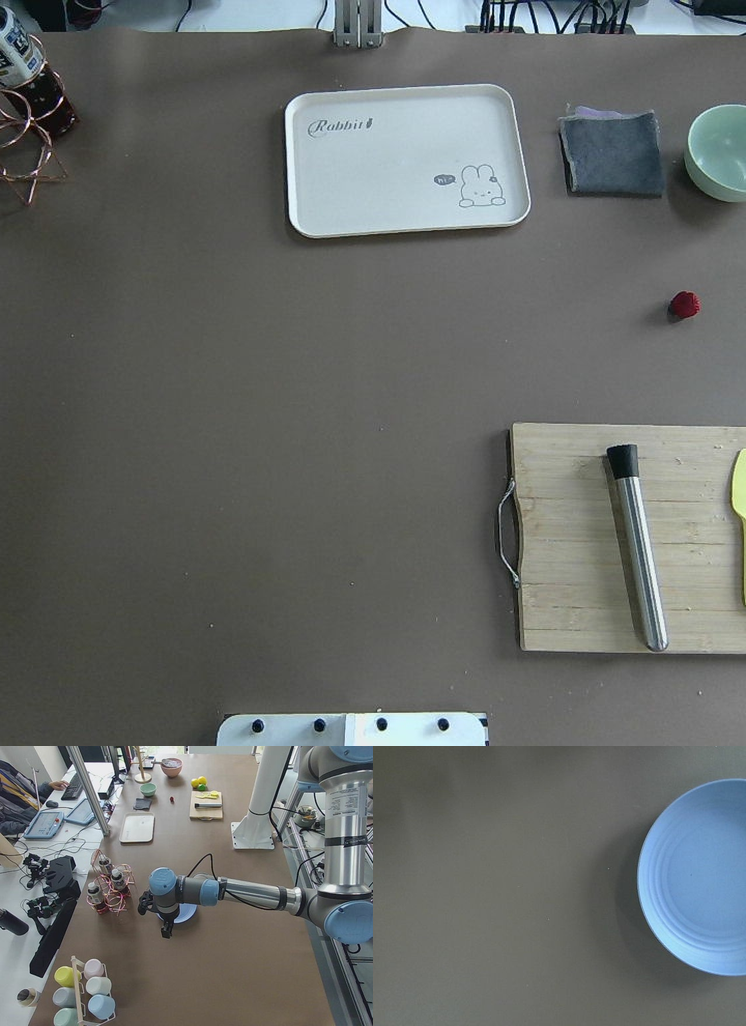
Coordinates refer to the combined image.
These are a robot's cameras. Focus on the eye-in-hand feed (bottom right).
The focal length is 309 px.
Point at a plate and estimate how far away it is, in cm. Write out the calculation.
Position in the image: (703, 880)
Endpoints: (696, 787), (696, 968)
Size in the image = 968 - 787 = 181 px
Actual size ≈ 21.0 cm
Distance from the camera = focal length * actual size / size in the image = 309 * 21.0 / 181 = 35.9 cm
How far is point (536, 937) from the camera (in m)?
0.378
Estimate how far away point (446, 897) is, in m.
0.376
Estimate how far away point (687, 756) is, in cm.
37.9
